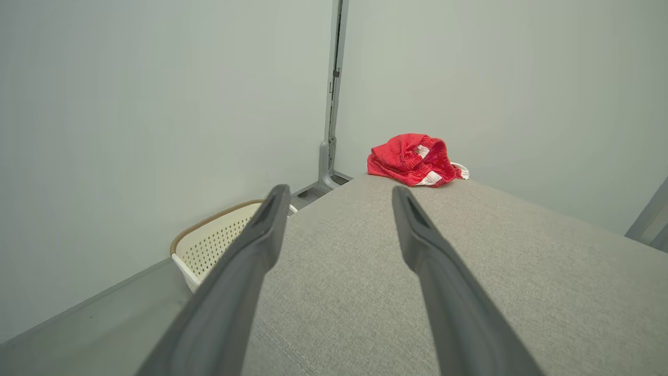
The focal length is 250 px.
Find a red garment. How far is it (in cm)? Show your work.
Location: (409, 160)
Opposite edges: (367, 159), (449, 160)
Apparent size = sqrt((449 - 367)^2 + (160 - 159)^2) = 82 px
Physical size: about 16.7 cm
Distance = focal length * physical size / apparent size = 250 * 16.7 / 82 = 50.9 cm
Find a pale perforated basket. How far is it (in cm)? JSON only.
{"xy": [200, 244], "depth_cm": 64.0}
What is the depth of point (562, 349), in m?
0.228
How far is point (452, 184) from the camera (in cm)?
50.5
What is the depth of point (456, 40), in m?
0.707
